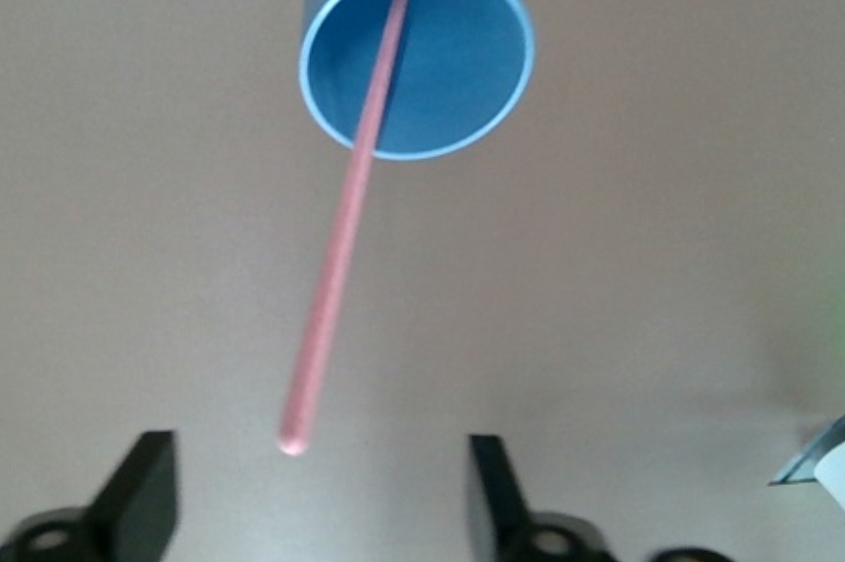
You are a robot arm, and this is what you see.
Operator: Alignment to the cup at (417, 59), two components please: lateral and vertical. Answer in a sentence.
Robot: The in-plane displacement between the gripper axis and the cup at (417, 59) amounts to 1.2 inches right and 4.0 inches up.
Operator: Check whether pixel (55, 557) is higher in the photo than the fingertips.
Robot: No.
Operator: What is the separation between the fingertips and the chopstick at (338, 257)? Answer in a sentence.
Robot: Right now, the chopstick at (338, 257) is 2.5 inches from the gripper tips.
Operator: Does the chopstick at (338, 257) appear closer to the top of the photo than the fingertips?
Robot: Yes.
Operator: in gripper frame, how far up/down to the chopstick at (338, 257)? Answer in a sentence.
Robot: The up/down move of the end effector in its own frame that lines it up with the chopstick at (338, 257) is 1.5 inches up.
